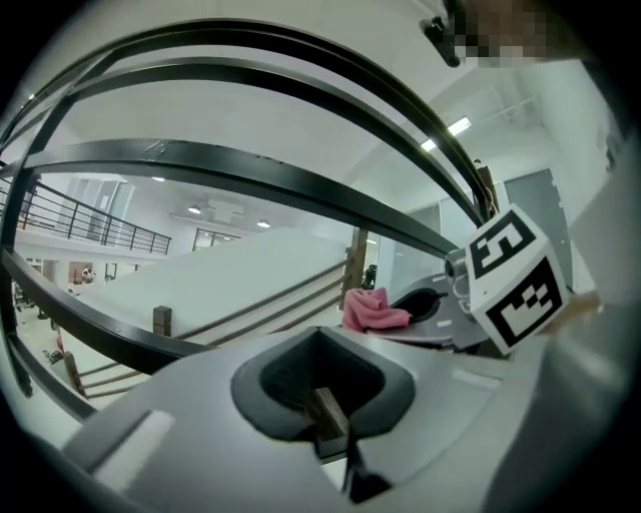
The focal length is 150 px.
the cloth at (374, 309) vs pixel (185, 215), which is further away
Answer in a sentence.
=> Comparing the cloth at (374, 309) with pixel (185, 215), the object at greater depth is pixel (185, 215).
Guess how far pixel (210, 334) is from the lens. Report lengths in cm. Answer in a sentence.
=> Looking through the camera, pixel (210, 334) is about 113.2 cm away.
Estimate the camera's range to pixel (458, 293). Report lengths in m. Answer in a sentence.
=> The depth of pixel (458, 293) is 0.108 m.
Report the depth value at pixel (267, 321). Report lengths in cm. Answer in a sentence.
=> Pixel (267, 321) lies at roughly 133.0 cm from the camera.
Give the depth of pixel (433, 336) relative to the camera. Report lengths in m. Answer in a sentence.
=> Measured from the camera, pixel (433, 336) is 0.107 m away.
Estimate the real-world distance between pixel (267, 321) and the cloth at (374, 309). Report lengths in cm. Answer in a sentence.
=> A string stretched from pixel (267, 321) to the cloth at (374, 309) would measure 140.5 cm.
